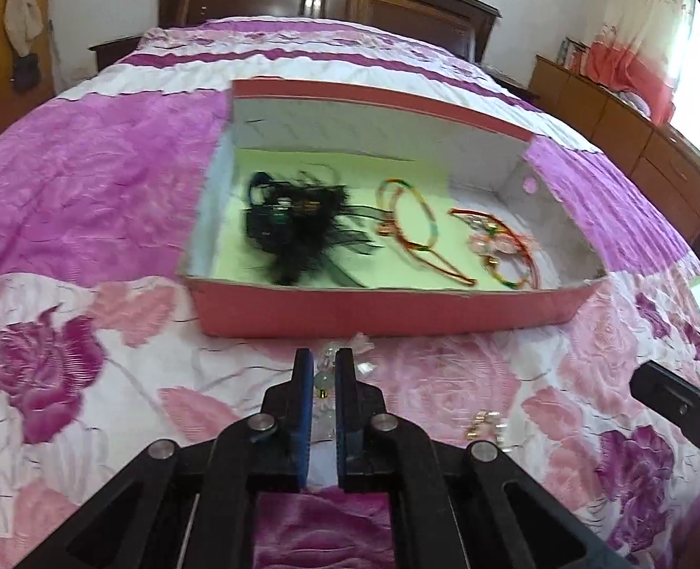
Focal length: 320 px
Comparing the surface at x=557, y=256 with the surface at x=207, y=286, the object at greater depth is the surface at x=557, y=256.
Along the camera's viewing axis, the surface at x=507, y=447 is 14.4 cm out.
The surface at x=417, y=123 sits 23.7 cm from the camera.
The surface at x=201, y=249 has a depth from the camera of 15.0 cm.
